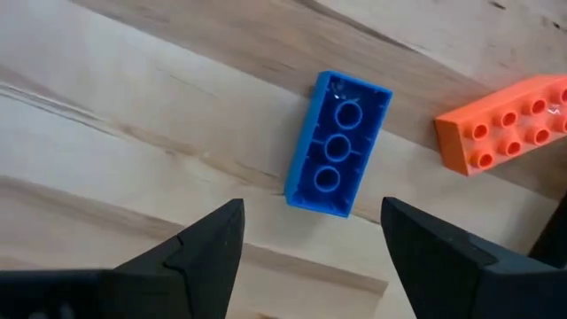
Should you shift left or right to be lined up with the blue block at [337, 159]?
It's right for the blue block at [337, 159].

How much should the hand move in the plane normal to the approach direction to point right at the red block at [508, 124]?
Move the gripper 104 mm right and 21 mm up.

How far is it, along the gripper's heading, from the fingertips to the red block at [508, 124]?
It's 51 mm.

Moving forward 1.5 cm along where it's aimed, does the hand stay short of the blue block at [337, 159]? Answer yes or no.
yes

